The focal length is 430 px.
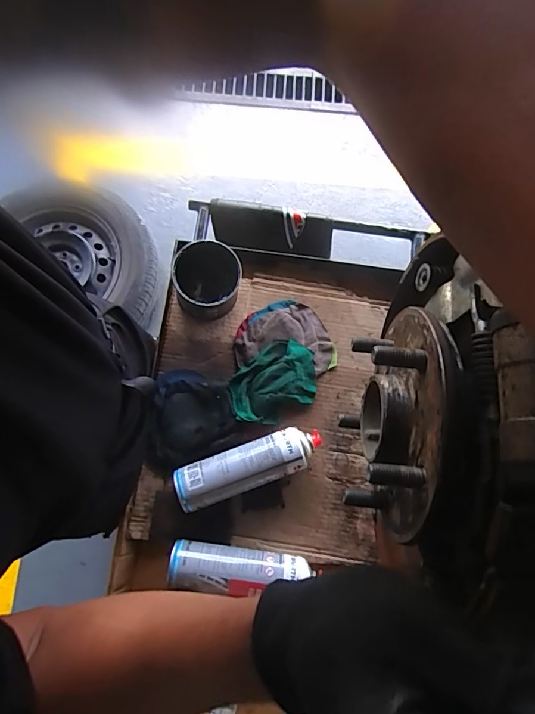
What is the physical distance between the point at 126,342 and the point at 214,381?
16.2 cm

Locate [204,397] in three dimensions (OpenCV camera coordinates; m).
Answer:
(-0.102, 0.065, 0.686)

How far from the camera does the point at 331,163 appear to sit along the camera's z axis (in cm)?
181.4

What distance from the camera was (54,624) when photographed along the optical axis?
32.3 cm

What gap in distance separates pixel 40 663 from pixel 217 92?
6.398 feet

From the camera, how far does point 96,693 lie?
270mm

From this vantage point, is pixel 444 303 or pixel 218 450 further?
pixel 218 450

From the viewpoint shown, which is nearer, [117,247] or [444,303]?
[444,303]

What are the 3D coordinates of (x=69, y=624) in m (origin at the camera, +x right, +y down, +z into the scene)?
(-0.145, 0.195, 0.313)

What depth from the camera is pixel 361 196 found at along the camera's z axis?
5.536 ft

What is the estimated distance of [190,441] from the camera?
66.4 centimetres

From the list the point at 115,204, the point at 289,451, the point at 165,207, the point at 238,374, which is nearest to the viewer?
the point at 289,451

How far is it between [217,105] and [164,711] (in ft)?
6.521

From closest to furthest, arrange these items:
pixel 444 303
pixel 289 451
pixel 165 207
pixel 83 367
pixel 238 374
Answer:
pixel 444 303, pixel 83 367, pixel 289 451, pixel 238 374, pixel 165 207

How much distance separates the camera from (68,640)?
0.987ft

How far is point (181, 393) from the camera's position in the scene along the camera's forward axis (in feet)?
2.251

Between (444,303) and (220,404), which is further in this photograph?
(220,404)

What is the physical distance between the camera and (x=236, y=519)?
67.0 centimetres

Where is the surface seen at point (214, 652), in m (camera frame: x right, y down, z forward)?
(-0.029, 0.162, 0.235)

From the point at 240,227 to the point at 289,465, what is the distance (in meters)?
0.439

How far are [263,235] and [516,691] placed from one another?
74.0cm

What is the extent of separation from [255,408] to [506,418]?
0.506m

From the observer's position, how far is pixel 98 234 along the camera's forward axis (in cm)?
145.0
